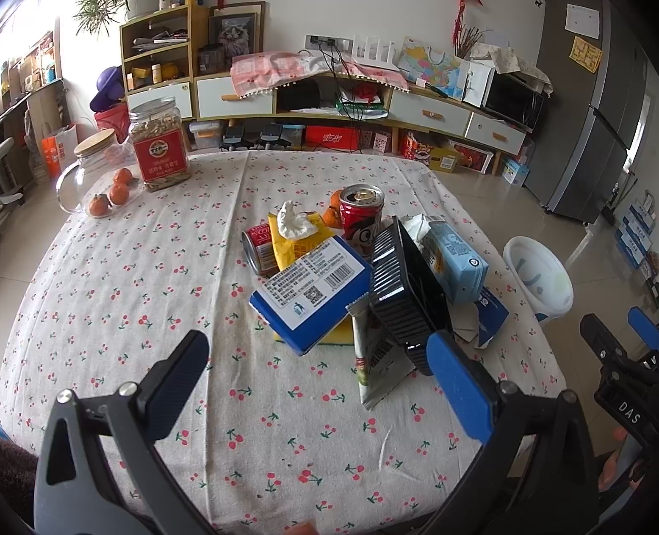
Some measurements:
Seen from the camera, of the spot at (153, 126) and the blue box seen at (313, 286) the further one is the spot at (153, 126).
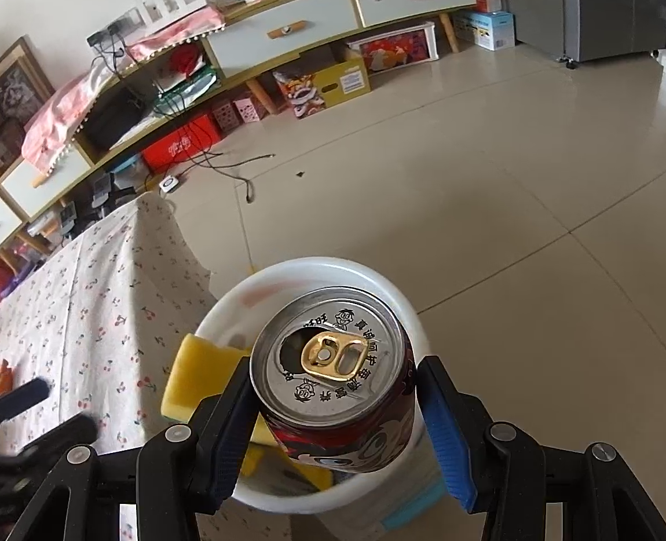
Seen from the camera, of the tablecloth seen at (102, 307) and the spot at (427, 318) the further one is the spot at (427, 318).
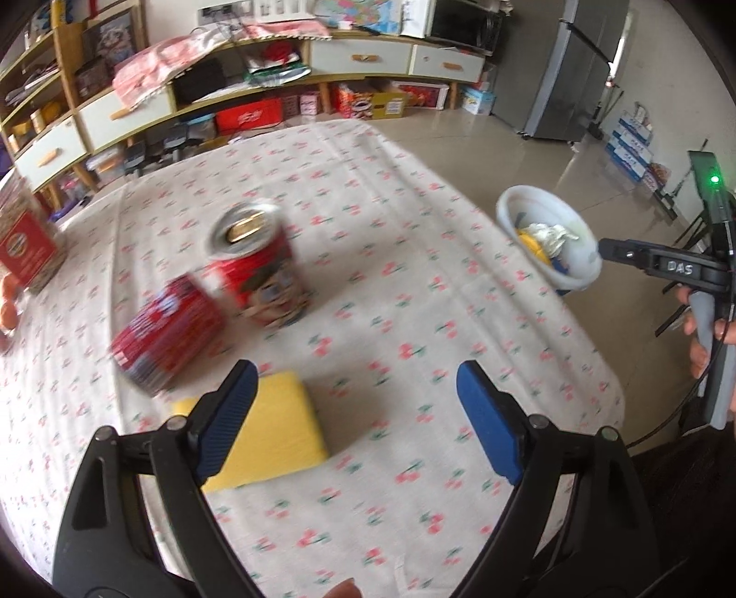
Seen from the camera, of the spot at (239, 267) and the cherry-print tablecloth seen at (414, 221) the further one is the cherry-print tablecloth seen at (414, 221).
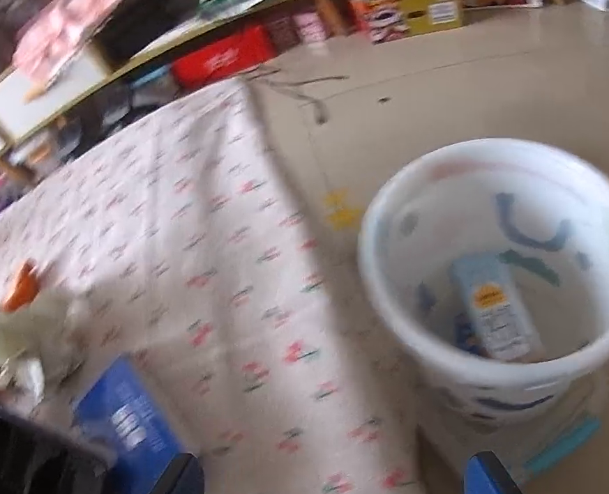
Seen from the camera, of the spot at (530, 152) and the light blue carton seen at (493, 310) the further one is the light blue carton seen at (493, 310).
